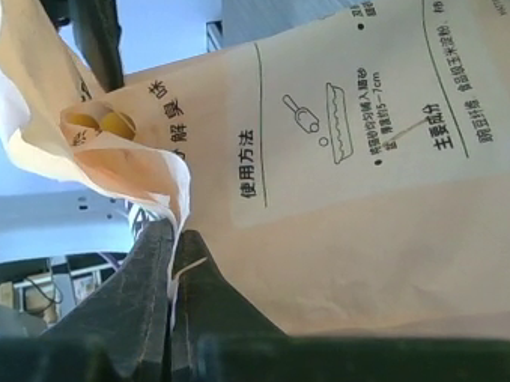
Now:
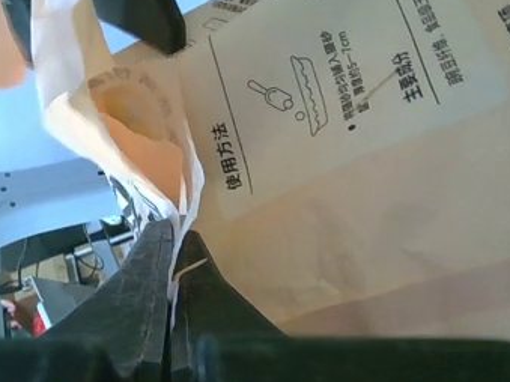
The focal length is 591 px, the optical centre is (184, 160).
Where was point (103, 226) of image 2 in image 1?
[67, 260]
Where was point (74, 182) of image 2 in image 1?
[54, 213]
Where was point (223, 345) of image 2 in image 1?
on the gripper
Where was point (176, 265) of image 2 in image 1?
on the gripper
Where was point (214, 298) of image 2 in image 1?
on the gripper
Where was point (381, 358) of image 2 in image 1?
on the gripper
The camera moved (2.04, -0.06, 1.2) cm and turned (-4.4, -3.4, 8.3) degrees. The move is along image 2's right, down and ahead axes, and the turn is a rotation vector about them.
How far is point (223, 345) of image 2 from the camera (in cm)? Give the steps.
Match in image 1: it moves with the camera, so can't triangulate
Depth ≈ 3.6 cm
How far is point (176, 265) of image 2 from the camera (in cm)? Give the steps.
Match in image 1: it moves with the camera, so can't triangulate
Depth ≈ 10.9 cm
